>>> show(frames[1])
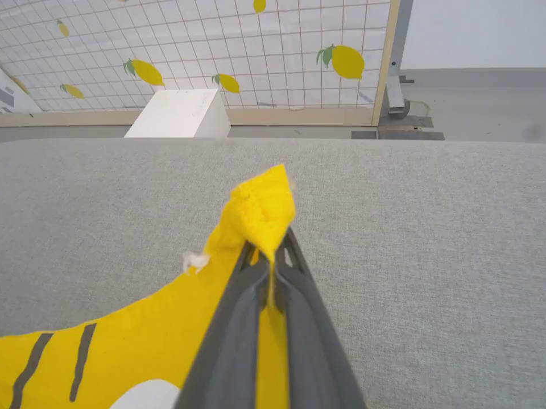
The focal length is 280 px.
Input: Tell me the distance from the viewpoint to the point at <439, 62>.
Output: 823 millimeters.
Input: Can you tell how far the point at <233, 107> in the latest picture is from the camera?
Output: 895 millimeters.
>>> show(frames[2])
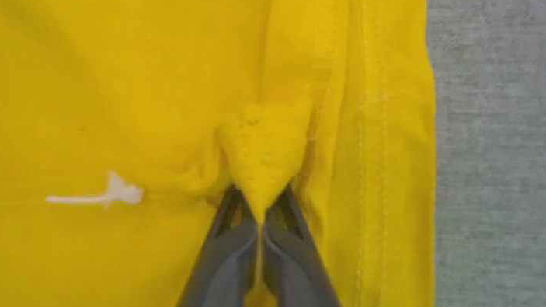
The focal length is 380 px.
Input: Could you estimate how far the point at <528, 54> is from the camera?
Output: 94 millimeters.
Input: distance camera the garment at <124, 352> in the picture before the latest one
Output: 198 millimeters.
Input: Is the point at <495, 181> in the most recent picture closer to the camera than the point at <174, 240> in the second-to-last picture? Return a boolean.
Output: True
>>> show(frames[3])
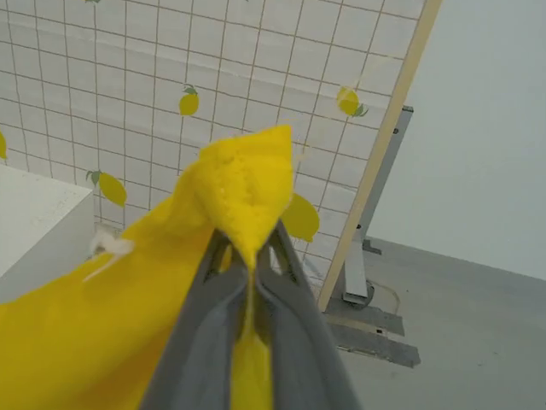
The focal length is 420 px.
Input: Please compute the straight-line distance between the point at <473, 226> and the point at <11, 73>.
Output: 887 millimeters.
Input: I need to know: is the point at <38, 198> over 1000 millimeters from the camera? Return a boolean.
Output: False
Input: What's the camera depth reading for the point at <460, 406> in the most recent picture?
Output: 724 millimeters.
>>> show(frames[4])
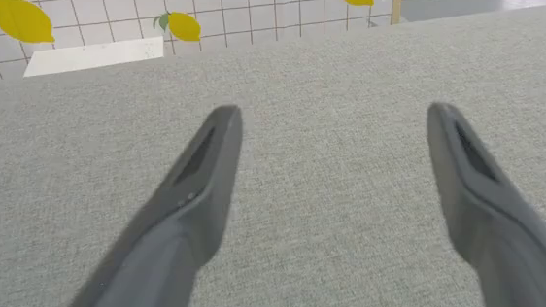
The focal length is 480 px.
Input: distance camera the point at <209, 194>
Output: 88 millimeters.
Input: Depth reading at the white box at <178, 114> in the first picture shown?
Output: 797 millimeters.
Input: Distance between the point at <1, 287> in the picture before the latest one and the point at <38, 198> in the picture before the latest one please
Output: 190 millimeters.
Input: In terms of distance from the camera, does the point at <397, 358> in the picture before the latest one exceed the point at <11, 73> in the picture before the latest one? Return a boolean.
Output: True
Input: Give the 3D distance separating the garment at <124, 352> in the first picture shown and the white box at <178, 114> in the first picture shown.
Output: 722 millimeters.
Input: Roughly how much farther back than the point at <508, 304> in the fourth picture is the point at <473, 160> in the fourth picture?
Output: 20 millimeters.
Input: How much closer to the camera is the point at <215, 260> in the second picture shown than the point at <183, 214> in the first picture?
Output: 215 millimeters.
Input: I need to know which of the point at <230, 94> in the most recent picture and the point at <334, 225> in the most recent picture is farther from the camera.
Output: The point at <230, 94> in the most recent picture.
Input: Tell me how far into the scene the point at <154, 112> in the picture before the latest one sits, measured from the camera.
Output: 654 millimeters.
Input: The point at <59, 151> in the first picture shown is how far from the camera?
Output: 407 millimeters.
